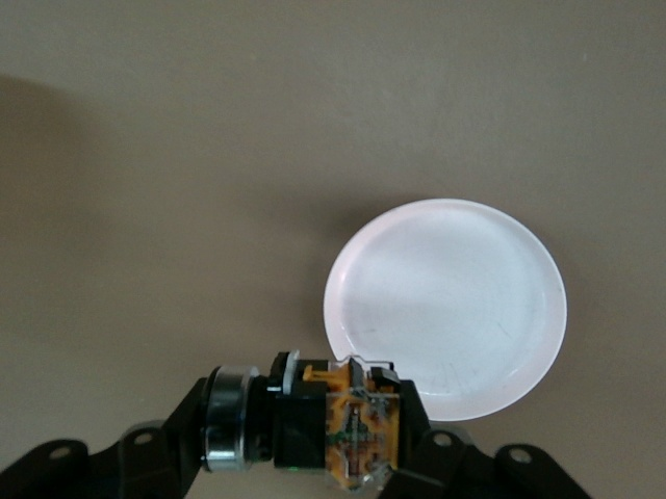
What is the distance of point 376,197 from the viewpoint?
0.324 meters

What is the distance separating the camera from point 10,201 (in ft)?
1.278

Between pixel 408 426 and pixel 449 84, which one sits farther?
pixel 449 84

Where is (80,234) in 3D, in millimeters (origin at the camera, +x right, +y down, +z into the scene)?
(-244, -16, 382)

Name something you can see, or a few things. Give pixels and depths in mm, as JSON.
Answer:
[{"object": "orange switch", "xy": [355, 431], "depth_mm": 129}, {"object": "pink plate", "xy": [446, 301], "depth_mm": 329}]

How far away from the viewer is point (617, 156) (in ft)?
0.937

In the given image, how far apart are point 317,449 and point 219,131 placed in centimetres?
27.9

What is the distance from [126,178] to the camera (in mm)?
361

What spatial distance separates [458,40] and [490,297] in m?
0.196

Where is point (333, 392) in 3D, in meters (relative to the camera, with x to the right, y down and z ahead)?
(-0.001, 0.046, 0.132)

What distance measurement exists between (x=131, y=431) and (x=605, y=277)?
0.327m

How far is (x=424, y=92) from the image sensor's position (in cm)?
30.0

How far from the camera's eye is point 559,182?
11.67 inches

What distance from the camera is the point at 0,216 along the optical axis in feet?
1.297

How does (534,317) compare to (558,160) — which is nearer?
(558,160)

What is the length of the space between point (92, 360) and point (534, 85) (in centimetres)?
47.4

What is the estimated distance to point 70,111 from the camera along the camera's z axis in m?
0.357

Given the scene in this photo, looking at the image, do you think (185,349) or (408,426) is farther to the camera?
(185,349)
